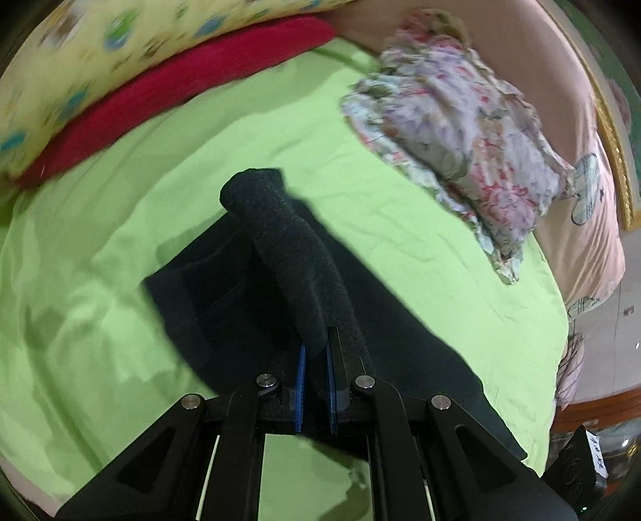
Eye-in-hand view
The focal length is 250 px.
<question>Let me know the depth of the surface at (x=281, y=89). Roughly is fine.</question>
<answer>Roughly 24 centimetres</answer>
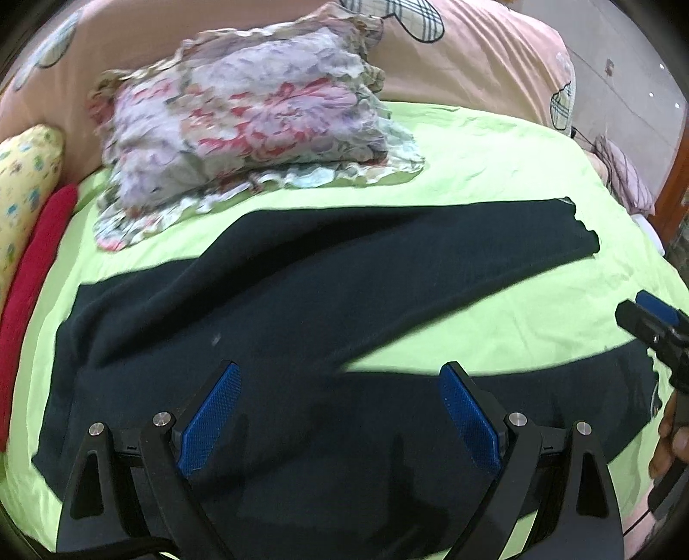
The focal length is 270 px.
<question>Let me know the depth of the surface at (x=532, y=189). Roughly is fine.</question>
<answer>Roughly 31 centimetres</answer>
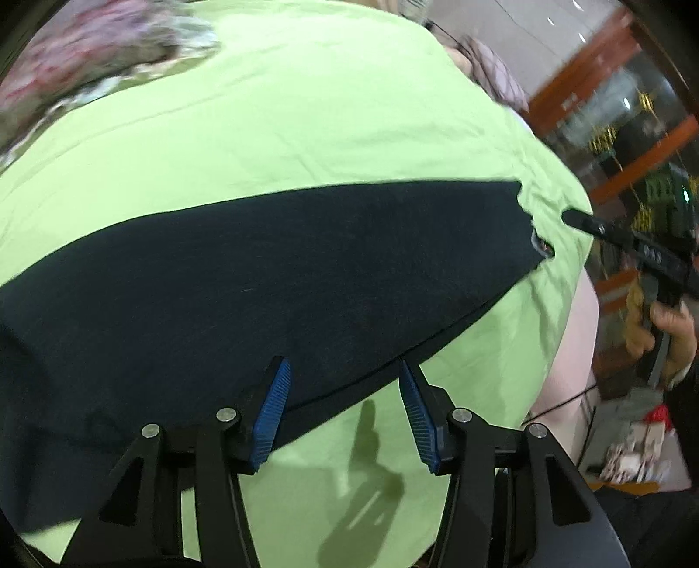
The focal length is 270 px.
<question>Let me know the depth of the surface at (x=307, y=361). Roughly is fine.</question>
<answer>Roughly 14 centimetres</answer>
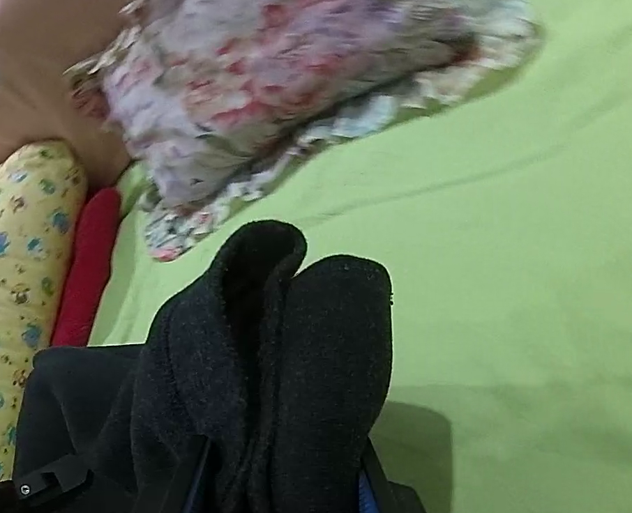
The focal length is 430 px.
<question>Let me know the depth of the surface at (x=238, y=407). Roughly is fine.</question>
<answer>Roughly 10 centimetres</answer>
